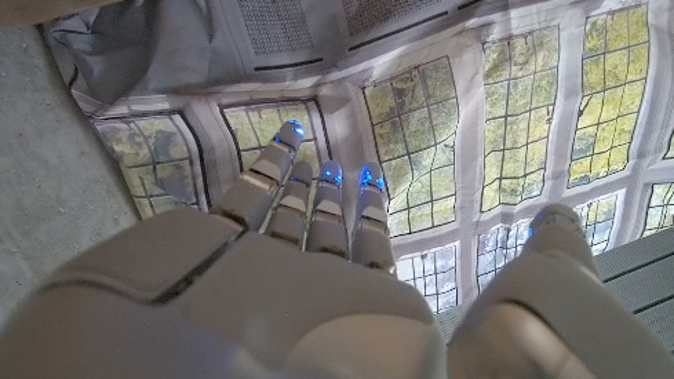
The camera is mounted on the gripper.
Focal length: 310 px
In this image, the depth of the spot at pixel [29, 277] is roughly 17.1 inches.
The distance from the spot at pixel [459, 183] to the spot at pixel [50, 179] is 28.0 inches.
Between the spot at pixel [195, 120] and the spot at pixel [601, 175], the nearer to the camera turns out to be the spot at pixel [195, 120].
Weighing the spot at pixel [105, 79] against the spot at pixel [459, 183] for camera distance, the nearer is the spot at pixel [105, 79].
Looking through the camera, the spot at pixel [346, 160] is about 23.4 inches away.
